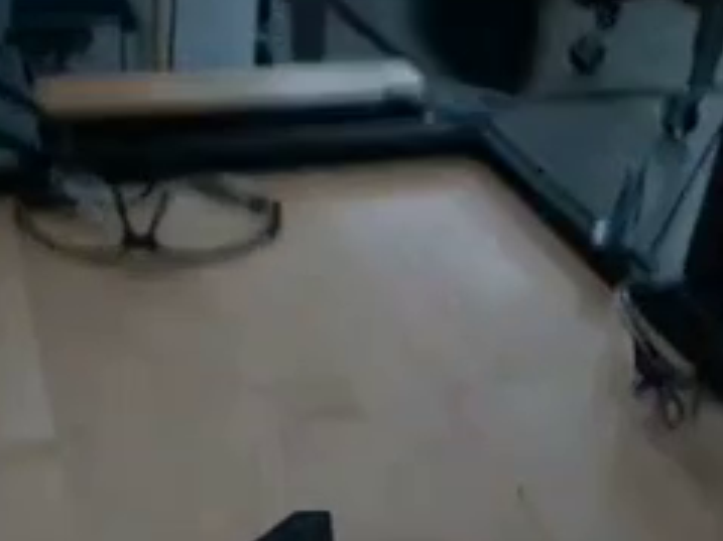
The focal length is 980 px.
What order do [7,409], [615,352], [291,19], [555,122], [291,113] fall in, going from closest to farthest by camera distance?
[7,409]
[615,352]
[291,113]
[291,19]
[555,122]

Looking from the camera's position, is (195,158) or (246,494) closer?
(246,494)

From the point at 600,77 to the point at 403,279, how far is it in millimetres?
3067

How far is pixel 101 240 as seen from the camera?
0.555 m

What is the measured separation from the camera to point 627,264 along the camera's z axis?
53.8cm

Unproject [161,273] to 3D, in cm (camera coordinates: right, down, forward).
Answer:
(-10.4, 0.3, 53.3)

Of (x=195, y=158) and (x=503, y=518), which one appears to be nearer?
(x=503, y=518)

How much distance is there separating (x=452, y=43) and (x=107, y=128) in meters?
0.492

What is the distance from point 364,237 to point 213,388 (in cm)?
16.7

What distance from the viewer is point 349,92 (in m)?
0.745

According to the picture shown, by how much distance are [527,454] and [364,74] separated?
441 mm

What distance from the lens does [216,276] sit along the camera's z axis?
53.4 centimetres

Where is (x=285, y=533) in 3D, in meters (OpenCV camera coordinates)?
(-0.007, 0.025, 0.094)

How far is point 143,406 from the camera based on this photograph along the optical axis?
1.425 ft

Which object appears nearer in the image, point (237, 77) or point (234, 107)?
point (234, 107)

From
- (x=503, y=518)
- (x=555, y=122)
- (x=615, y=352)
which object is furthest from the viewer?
(x=555, y=122)

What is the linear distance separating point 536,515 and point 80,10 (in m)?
1.906

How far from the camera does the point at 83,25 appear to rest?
210.2cm

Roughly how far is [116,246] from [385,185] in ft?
0.592

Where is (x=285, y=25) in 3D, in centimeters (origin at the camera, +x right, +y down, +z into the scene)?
(-18.0, -59.8, 253.3)

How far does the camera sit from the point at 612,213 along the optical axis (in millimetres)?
574

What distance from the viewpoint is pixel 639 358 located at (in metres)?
0.432

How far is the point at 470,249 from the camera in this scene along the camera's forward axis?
58.0cm
